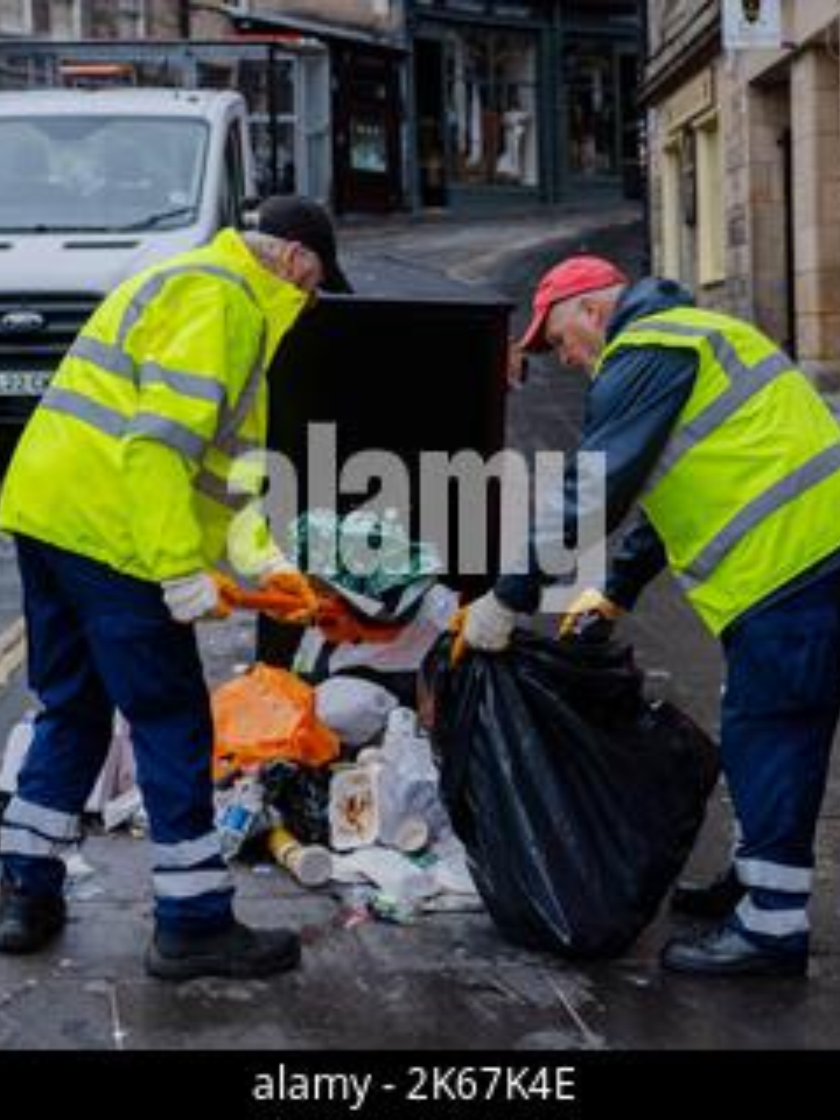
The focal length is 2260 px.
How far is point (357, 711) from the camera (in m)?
6.367
